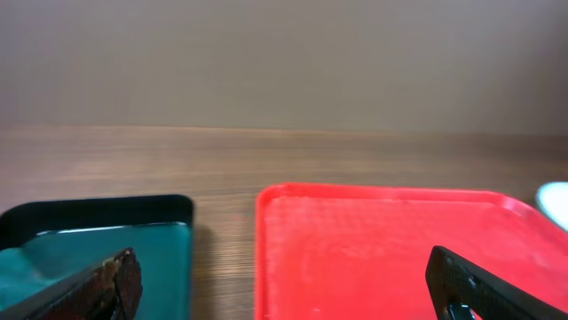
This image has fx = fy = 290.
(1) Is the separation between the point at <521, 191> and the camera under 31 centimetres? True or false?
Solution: false
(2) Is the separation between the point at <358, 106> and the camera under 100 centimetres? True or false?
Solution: true
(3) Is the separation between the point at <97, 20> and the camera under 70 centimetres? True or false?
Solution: true
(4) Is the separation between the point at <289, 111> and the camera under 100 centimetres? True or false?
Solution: true
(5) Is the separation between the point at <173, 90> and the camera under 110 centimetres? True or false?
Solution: true
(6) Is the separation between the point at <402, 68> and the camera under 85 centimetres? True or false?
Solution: true
